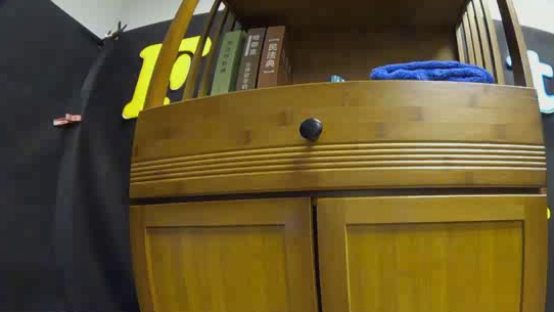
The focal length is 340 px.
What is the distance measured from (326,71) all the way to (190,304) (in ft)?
2.29

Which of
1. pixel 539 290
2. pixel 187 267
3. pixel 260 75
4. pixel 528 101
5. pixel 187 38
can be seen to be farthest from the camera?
pixel 187 38

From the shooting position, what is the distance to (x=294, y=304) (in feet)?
1.17

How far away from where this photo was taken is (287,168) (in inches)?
15.37

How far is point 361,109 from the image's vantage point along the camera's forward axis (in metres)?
0.39

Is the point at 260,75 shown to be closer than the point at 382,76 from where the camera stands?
No

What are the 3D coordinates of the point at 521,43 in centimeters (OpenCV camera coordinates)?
(33.1, -21.6, 36.5)

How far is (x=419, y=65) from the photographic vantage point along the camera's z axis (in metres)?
0.47

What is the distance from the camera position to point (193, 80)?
0.66 metres

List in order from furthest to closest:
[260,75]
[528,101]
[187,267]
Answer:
[260,75]
[187,267]
[528,101]

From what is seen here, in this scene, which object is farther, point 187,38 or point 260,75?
point 187,38

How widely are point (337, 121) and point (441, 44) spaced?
2.046 feet

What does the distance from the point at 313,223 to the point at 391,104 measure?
7.34 inches

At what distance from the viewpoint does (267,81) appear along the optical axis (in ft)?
2.27

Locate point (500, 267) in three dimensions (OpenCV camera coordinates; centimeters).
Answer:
(24.6, 13.9, 28.3)

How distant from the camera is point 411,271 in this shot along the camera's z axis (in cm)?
31.9

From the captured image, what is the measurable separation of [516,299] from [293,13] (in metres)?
0.86

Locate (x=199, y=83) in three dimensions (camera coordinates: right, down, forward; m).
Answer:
(-0.181, -0.184, 0.711)

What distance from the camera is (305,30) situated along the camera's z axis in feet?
2.93

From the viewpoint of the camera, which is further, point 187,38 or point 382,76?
point 187,38

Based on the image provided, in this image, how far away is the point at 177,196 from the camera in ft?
1.43

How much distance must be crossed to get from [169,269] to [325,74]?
65.4 centimetres

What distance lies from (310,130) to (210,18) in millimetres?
512
